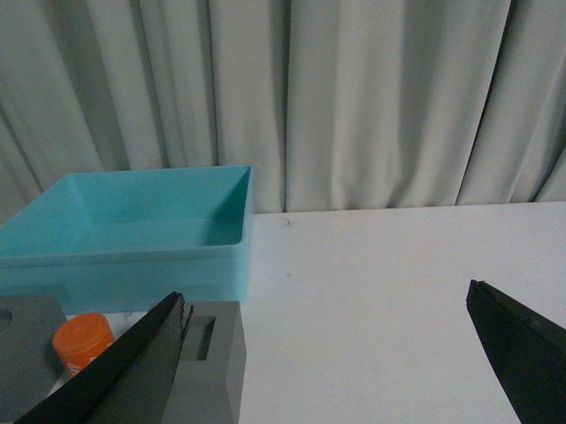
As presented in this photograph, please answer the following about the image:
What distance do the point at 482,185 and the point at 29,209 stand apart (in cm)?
73.5

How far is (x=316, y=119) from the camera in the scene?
0.547 m

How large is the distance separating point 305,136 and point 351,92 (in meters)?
0.096

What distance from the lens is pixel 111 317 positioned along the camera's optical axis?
0.444m

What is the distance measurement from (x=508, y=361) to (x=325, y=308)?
375 millimetres

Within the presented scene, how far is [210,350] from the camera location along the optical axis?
0.303 meters

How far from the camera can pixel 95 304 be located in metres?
0.439

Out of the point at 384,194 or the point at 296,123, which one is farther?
the point at 384,194

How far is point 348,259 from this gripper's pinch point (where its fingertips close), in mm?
444

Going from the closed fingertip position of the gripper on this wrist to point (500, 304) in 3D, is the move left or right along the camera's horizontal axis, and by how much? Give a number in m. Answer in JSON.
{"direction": "right", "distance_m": 0.046}

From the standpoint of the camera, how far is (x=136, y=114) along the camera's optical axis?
21.31 inches

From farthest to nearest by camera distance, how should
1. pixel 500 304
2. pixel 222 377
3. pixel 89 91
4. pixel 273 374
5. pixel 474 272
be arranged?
pixel 89 91 > pixel 474 272 > pixel 273 374 > pixel 222 377 > pixel 500 304

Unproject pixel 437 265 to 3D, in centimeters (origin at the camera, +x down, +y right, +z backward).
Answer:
(7.2, 22.6, -51.5)

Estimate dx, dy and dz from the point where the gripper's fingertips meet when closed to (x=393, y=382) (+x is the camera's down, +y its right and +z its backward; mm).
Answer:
(149, 105, -259)

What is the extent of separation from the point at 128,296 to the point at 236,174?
25.9cm

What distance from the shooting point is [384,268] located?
51.3 centimetres

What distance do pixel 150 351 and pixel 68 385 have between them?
1.7cm

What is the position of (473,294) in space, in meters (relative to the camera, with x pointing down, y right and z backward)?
(0.022, 0.054, -0.100)

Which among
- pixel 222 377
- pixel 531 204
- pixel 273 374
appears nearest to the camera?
pixel 222 377

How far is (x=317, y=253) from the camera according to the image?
0.547m

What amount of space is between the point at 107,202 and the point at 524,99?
0.705 m

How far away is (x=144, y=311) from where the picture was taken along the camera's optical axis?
1.479ft

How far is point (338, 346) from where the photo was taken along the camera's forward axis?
39.9cm

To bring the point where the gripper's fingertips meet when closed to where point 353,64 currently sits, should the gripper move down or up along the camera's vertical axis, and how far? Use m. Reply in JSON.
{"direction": "up", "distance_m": 0.244}

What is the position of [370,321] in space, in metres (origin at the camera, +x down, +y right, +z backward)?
(0.128, 0.107, -0.429)

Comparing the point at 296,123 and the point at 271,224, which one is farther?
the point at 271,224

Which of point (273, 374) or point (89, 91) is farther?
point (89, 91)
